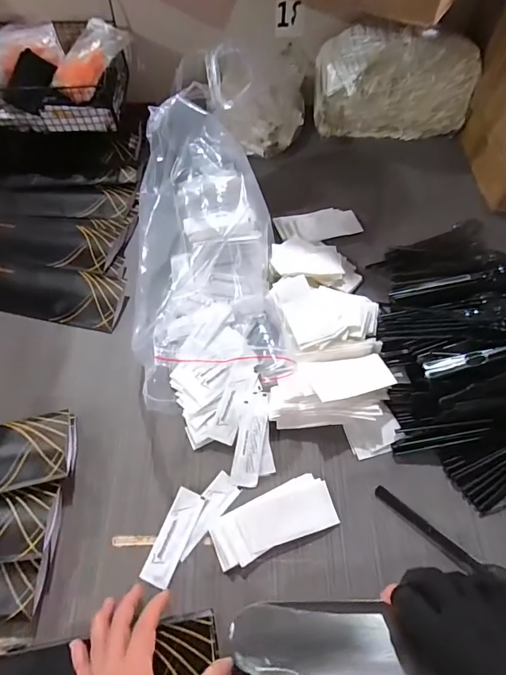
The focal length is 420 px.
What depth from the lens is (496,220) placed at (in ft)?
2.14

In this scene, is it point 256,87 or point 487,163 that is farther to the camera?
point 256,87

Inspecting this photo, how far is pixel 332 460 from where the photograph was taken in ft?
1.55

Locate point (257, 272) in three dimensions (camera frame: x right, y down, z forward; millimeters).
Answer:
(7, -86, 557)

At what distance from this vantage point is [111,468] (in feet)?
1.55

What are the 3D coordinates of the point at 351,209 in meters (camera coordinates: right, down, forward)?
(0.156, -0.203, 0.664)

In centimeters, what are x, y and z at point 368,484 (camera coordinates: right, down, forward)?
(12.7, 16.1, 45.8)

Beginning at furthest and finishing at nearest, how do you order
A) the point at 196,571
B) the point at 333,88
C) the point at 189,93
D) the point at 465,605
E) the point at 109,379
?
the point at 333,88 → the point at 189,93 → the point at 109,379 → the point at 196,571 → the point at 465,605

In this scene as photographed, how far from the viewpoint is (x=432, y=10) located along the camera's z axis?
54.3 cm

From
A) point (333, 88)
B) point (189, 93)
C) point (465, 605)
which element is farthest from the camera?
point (333, 88)

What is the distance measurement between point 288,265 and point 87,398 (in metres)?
0.31

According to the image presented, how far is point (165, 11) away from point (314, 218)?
1.365 feet

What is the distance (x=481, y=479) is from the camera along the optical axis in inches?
17.64

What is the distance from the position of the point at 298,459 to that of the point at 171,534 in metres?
0.15

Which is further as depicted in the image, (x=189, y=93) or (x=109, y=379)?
(x=189, y=93)

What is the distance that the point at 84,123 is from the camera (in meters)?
0.66

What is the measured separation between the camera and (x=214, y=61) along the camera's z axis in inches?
21.78

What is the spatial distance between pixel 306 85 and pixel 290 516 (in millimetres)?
708

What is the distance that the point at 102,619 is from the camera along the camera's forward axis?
0.37 m

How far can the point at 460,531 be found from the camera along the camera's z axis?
433 millimetres

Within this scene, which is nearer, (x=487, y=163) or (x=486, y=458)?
(x=486, y=458)

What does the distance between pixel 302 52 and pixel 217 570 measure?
80.2cm

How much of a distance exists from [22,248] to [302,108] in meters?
0.53
